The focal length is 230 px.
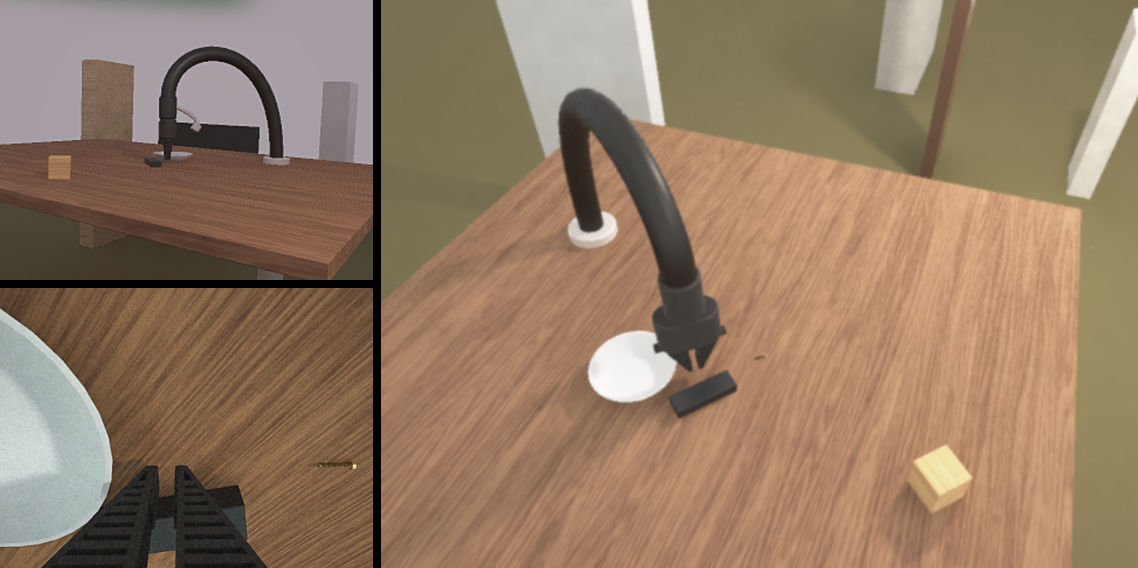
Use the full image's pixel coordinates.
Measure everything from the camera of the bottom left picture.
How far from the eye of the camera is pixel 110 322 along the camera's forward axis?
9.9cm

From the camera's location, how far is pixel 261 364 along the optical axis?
109 mm

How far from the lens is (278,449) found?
0.134 meters

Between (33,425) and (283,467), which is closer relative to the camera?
(33,425)

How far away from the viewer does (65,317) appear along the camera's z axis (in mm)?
98

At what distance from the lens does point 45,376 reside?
10.2 cm

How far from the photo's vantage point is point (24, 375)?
0.345 feet

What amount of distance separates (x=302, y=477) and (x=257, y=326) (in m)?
0.098

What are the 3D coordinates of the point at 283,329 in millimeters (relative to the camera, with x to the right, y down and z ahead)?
(44, -45, 102)

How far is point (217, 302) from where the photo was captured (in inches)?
3.81

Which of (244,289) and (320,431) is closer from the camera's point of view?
(244,289)

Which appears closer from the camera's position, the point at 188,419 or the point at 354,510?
the point at 188,419

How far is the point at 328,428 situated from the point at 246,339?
71 millimetres

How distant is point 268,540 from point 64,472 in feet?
0.505

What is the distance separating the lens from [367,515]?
0.163 metres

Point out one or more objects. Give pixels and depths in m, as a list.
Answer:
- bolt [338,465]: 0.136 m

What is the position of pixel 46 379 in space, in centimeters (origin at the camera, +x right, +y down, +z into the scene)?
(-6.4, -2.2, 10.3)

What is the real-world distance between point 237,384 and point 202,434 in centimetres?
3.3
